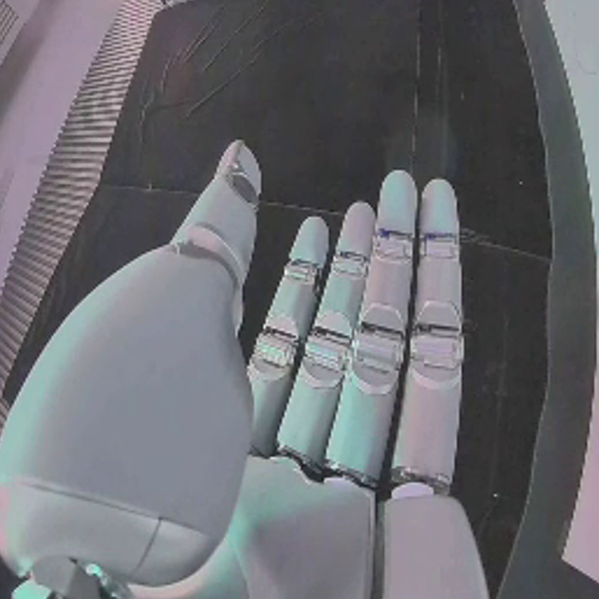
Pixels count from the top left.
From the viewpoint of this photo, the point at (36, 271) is 94.4 cm away.
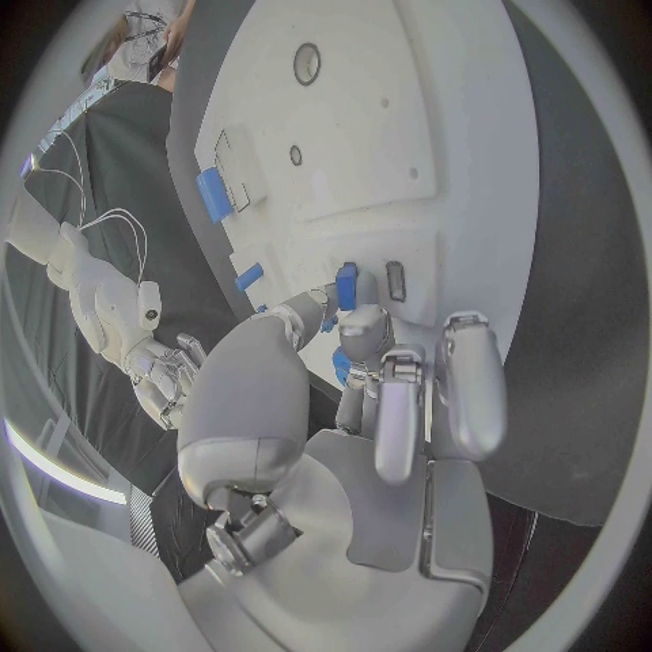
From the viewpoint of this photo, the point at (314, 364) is 33.4 cm away.
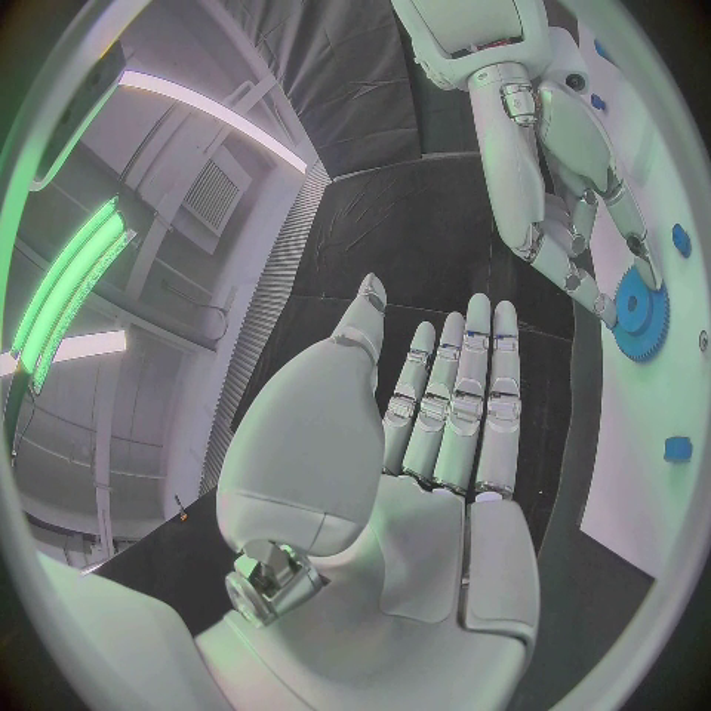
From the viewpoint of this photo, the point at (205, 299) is 142.2 cm away.
